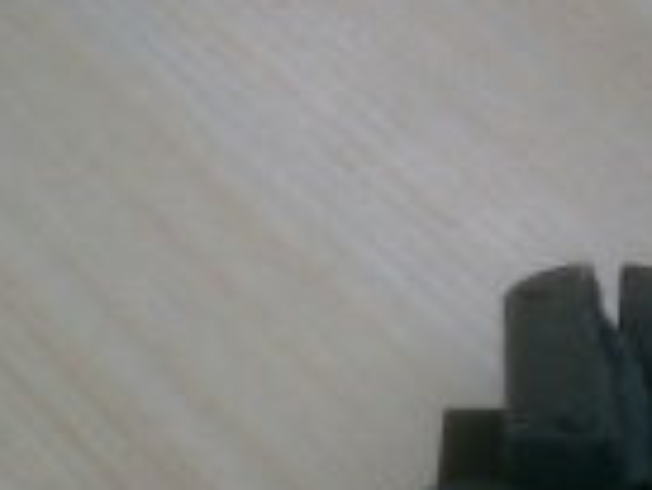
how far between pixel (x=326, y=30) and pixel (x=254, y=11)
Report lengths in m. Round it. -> 0.01 metres.
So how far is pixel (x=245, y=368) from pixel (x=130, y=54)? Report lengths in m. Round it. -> 0.05 metres.
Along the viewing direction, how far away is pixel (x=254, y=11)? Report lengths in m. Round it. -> 0.15 metres.
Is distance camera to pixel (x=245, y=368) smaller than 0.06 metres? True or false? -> False.
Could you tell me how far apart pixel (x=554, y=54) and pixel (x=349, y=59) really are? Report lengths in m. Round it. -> 0.03 metres.
